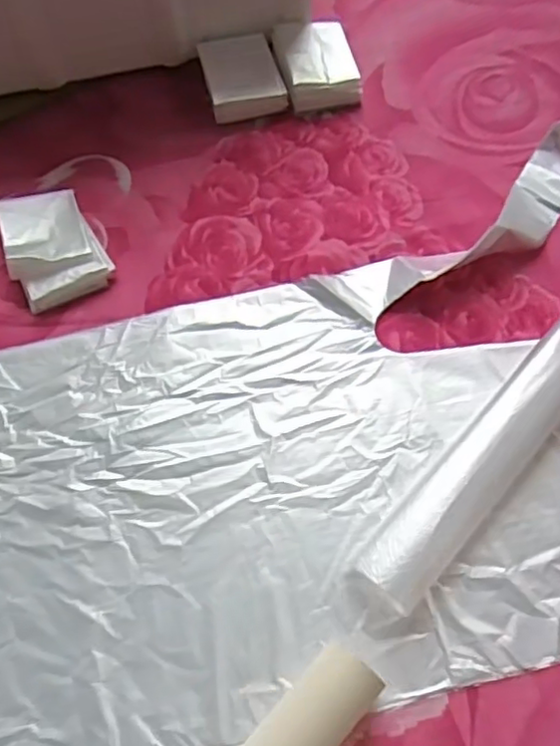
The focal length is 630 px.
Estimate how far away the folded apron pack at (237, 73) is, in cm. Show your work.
Edges: (232, 37), (254, 118)
Real size ≈ 7.9 cm
Apparent size = √((254 - 232)² + (118 - 37)²) = 84 px
Distance from the camera = focal length · real size / apparent size = 630 · 7.9 / 84 = 59.2 cm
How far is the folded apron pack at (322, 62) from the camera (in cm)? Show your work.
Edges: (309, 22), (325, 109)
Real size ≈ 8.3 cm
Apparent size = √((325 - 309)² + (109 - 22)²) = 88 px
Distance from the camera = focal length · real size / apparent size = 630 · 8.3 / 88 = 59.4 cm
